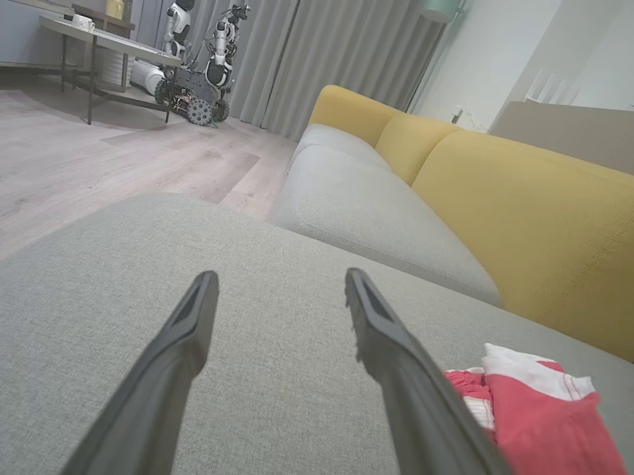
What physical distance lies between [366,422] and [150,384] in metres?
0.240

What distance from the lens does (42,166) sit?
1104 millimetres

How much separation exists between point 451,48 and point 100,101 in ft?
9.342

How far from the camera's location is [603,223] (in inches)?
27.59

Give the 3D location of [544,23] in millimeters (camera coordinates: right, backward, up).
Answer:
(1120, -1705, 1059)

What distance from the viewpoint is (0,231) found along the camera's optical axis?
2.468 feet

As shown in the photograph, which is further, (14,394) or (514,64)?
(514,64)

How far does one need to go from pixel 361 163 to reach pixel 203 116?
5.644 ft

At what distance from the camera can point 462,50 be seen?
8.654ft

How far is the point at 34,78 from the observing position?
2.026 meters

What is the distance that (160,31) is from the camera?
3087 millimetres

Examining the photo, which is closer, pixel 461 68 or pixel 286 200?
pixel 286 200

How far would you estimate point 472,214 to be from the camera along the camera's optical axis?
3.669 ft

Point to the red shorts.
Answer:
(537, 416)

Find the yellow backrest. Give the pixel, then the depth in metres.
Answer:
(549, 218), 0.817 metres

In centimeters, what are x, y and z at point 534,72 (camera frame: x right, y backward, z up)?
(108.9, -174.3, 82.8)

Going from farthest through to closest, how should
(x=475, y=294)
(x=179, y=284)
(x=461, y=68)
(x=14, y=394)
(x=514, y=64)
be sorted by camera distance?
(x=461, y=68)
(x=514, y=64)
(x=475, y=294)
(x=179, y=284)
(x=14, y=394)

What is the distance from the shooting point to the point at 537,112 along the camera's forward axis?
1.552 metres

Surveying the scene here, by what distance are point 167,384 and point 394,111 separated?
3000mm
